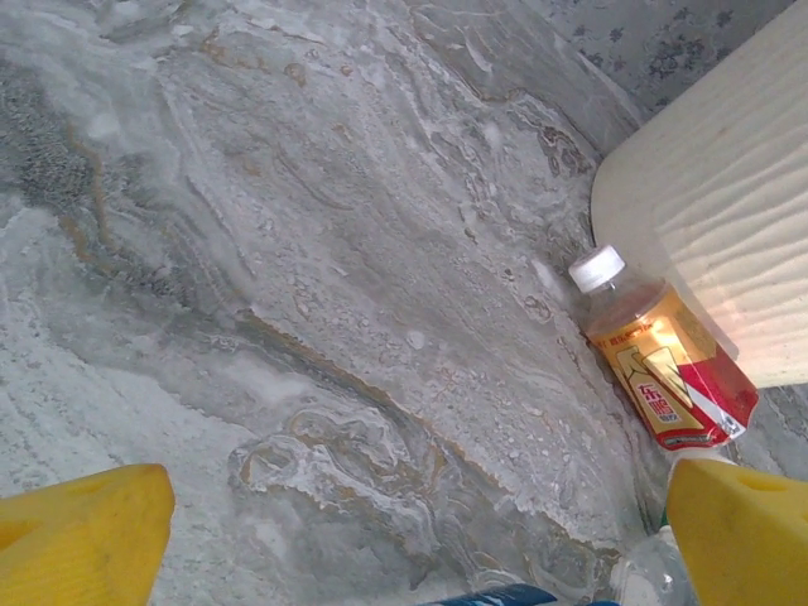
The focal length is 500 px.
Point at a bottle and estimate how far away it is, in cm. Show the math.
Position in the image: (695, 398)
Edges: (579, 261), (728, 441)
Size in the image = sqrt((728 - 579)**2 + (441 - 261)**2) = 234 px
Physical size ~ 13.3 cm
Depth = focal length * physical size / size in the image = 500 * 13.3 / 234 = 28.4 cm
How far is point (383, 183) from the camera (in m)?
0.287
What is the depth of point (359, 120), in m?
0.294
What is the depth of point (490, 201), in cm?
32.6
